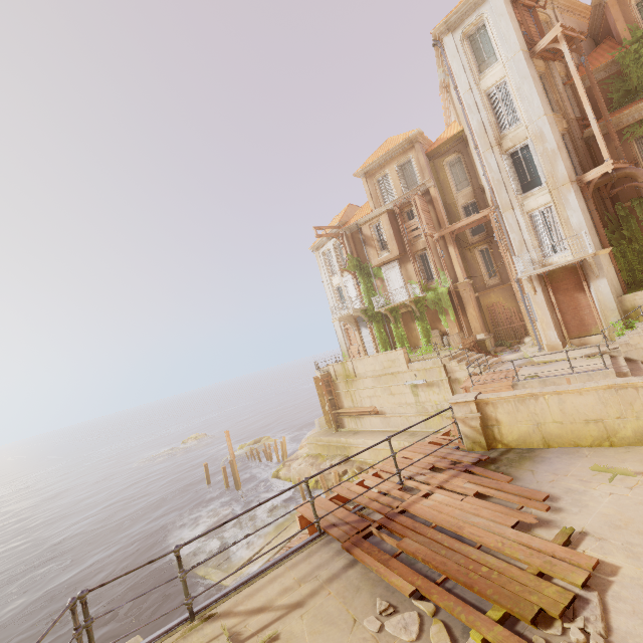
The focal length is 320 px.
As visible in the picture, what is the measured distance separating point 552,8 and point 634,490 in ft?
93.7

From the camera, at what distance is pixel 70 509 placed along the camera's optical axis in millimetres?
41625

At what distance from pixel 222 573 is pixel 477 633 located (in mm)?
18530

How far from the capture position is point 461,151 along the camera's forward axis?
25.0 meters

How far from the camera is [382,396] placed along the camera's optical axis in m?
24.1

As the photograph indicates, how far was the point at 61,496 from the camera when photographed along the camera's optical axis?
50656 millimetres

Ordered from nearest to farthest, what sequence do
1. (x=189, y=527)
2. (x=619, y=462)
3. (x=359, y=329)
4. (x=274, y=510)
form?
(x=619, y=462) < (x=274, y=510) < (x=189, y=527) < (x=359, y=329)

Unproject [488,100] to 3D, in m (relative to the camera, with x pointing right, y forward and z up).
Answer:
(9.88, 18.98, 13.02)

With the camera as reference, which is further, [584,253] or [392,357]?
[392,357]

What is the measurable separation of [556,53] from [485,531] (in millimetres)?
25126

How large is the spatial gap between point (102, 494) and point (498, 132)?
2348 inches

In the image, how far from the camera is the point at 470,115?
763 inches

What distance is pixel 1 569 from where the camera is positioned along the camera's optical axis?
2869 centimetres

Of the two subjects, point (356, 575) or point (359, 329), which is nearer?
point (356, 575)

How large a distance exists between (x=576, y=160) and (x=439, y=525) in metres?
22.0

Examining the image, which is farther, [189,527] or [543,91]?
[189,527]

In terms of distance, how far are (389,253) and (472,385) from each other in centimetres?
1489

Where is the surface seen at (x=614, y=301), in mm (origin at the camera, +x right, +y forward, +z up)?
(14525, 15945, 972)

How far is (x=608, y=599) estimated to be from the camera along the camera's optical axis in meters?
3.19

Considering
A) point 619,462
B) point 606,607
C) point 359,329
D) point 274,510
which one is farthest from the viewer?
point 359,329

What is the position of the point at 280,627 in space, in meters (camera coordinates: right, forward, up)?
(-0.50, 3.97, -3.78)

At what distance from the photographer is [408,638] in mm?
3344

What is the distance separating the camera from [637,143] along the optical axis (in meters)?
17.0
